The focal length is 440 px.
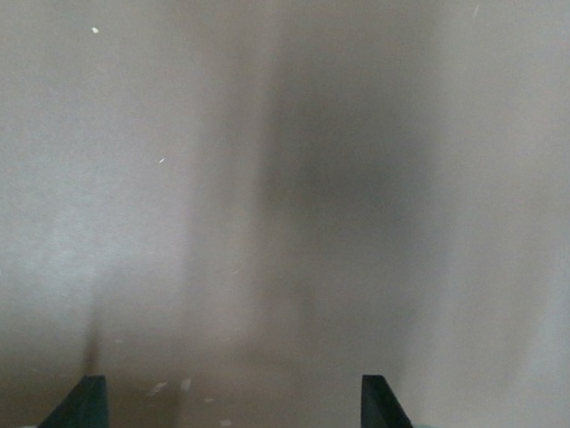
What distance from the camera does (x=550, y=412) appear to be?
1.398ft

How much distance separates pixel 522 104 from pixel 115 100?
0.34 metres

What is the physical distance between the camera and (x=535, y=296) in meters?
0.41

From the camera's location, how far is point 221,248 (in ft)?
1.13

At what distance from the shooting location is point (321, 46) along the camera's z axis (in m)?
0.35

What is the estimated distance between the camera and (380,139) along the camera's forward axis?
0.37 meters

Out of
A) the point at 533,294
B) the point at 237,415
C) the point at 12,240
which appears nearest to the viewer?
the point at 12,240

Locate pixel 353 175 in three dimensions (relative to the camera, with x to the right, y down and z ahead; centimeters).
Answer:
(5.6, -3.2, 36.5)

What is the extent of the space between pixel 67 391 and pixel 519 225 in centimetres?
41.0

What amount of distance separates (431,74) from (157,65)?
0.736ft

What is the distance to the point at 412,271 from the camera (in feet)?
1.26

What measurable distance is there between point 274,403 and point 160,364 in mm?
103

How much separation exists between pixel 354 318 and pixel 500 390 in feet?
0.55

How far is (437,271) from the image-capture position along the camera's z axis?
38.8 centimetres

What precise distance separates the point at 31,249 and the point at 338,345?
257 millimetres

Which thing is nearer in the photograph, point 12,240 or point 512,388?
point 12,240

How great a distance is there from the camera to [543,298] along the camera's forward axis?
0.41 meters

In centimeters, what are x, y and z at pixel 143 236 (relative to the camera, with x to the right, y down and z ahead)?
(-10.9, 1.8, 32.9)

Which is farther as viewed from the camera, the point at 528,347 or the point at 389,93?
the point at 528,347

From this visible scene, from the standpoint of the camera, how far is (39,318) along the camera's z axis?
0.32m

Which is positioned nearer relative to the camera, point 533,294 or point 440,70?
point 440,70

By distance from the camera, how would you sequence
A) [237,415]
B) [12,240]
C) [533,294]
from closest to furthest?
[12,240] < [237,415] < [533,294]

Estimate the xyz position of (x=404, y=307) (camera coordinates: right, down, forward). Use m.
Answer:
(0.105, 0.082, 0.384)
